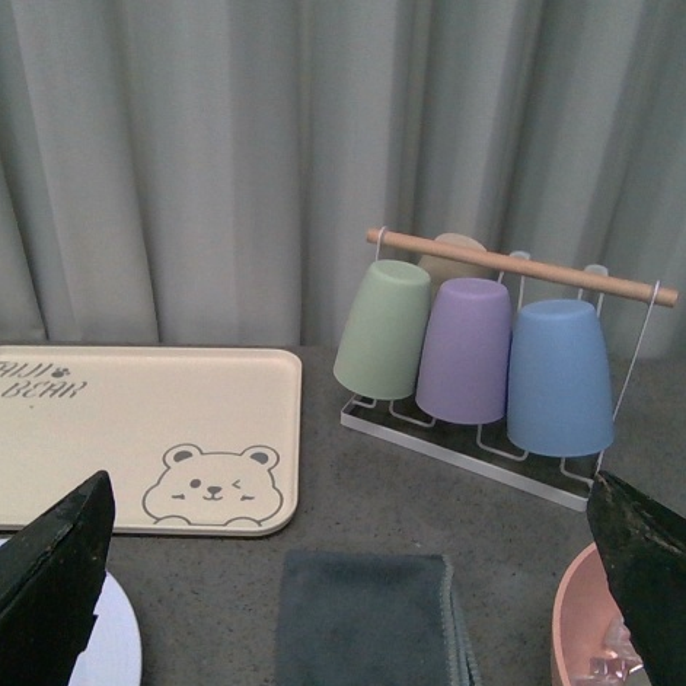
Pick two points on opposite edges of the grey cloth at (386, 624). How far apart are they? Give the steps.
Physical size ≈ 12.2 cm
Edge pixels: (278, 624), (463, 624)
Size in the image = 463 − 278 = 185 px
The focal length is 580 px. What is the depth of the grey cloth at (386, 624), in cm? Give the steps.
Distance from the camera = focal length × physical size / size in the image = 580 × 12.2 / 185 = 38.2 cm
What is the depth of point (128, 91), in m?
0.581
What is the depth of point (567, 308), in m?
0.430
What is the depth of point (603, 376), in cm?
43.4
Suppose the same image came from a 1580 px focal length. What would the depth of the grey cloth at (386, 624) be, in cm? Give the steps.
Distance from the camera = focal length × physical size / size in the image = 1580 × 12.2 / 185 = 104.2 cm
